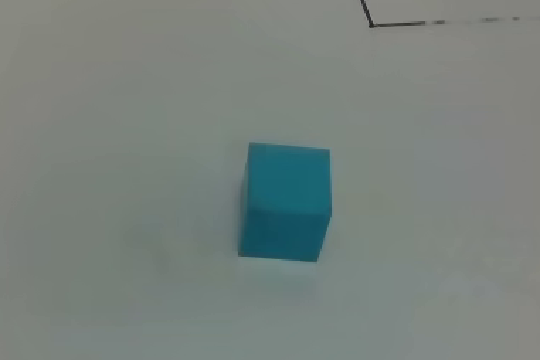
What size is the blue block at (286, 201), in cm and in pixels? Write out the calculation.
Actual span ~ 5.4 cm
Opposite edges: (282, 258), (291, 146)
Apparent span = sqrt((291 - 282)**2 + (258 - 146)**2) = 112 px
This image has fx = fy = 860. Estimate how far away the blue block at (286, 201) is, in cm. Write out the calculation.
Distance from the camera = focal length * actual span / apparent span = 860 * 5.4 / 112 = 41.5 cm
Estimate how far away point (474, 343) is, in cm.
40.6
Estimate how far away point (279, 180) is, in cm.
40.1
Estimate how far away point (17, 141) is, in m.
0.459
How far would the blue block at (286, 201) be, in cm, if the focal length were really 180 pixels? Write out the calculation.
Distance from the camera = focal length * actual span / apparent span = 180 * 5.4 / 112 = 8.7 cm
